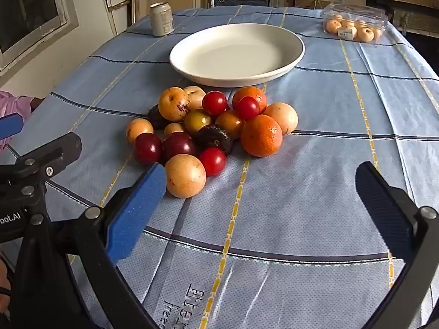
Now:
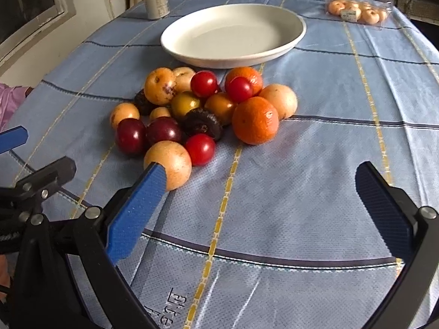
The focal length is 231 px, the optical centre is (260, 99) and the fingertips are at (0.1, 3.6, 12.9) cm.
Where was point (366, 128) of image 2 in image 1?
[360, 140]
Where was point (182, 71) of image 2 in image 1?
[192, 89]
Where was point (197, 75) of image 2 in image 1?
[208, 94]
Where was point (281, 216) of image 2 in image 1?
[286, 219]
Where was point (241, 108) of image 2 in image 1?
[249, 125]
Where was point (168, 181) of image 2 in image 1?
[185, 189]
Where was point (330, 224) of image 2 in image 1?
[329, 225]
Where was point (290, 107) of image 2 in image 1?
[291, 123]
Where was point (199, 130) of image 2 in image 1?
[211, 144]
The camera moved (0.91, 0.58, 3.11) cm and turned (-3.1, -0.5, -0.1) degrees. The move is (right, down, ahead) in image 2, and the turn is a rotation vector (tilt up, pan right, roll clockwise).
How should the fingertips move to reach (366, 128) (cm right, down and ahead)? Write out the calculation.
Same point in image 1: (360, 140)
Lens distortion: too large to triangulate
Estimated depth ≈ 25.1 cm
Right of the camera ≈ 12.6 cm
Down from the camera ≈ 3.3 cm
Offset = (right, down, depth) - fingertips = (12.6, 3.3, 25.1) - (0.1, 3.6, 12.9) = (12.5, -0.3, 12.2) cm
Between the fingers? no
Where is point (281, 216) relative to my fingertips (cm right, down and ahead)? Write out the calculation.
Same point in image 1: (286, 219)
Lens distortion: too large to triangulate
Estimated depth ≈ 17.9 cm
Right of the camera ≈ 1.8 cm
Down from the camera ≈ 10.0 cm
Offset = (right, down, depth) - fingertips = (1.8, 10.0, 17.9) - (0.1, 3.6, 12.9) = (1.7, 6.4, 5.0) cm
Between the fingers? no
